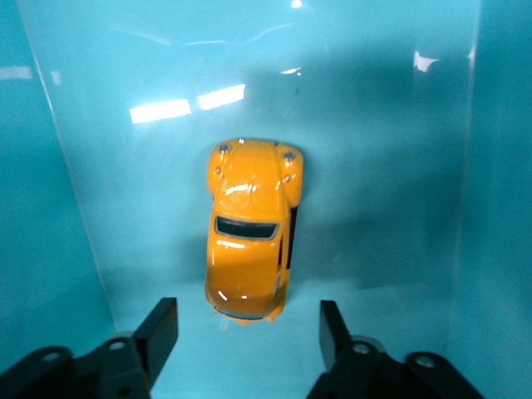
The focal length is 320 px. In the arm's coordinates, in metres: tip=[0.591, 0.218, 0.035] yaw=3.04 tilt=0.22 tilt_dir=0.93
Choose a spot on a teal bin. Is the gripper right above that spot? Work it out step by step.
Teal bin: at (409, 191)
Where the gripper would land: (248, 324)
Error right in the image: about 0.083 m
Error up in the image: about 0.062 m
Image right, in the arm's axes = (cos(yaw), sin(yaw)) = (cos(3.04), sin(3.04)) = (-0.995, 0.101)
Image up, in the arm's axes = (-sin(yaw), cos(yaw)) = (-0.101, -0.995)
Move = error right * image right + error up * image up = 0.083 * (-0.995, 0.101) + 0.062 * (-0.101, -0.995) = (-0.089, -0.053) m
Target = tip + move = (0.591, 0.218) + (-0.089, -0.053) = (0.502, 0.165) m
Length of the move = sqrt((-0.089)^2 + (-0.053)^2) = 0.104 m
Lined up (within 0.02 m)? 0.104 >= 0.02, so no
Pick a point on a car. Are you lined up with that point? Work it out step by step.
Car: at (253, 174)
Where the gripper would land: (248, 324)
Error right in the image: about 0.004 m
Error up in the image: about 0.076 m
Image right, in the arm's axes = (cos(yaw), sin(yaw)) = (cos(3.04), sin(3.04)) = (-0.995, 0.101)
Image up, in the arm's axes = (-sin(yaw), cos(yaw)) = (-0.101, -0.995)
Move = error right * image right + error up * image up = 0.004 * (-0.995, 0.101) + 0.076 * (-0.101, -0.995) = (-0.012, -0.075) m
Target = tip + move = (0.591, 0.218) + (-0.012, -0.075) = (0.579, 0.143) m
Length of the move = sqrt((-0.012)^2 + (-0.075)^2) = 0.076 m
Lined up (within 0.02 m)? 0.076 >= 0.02, so no
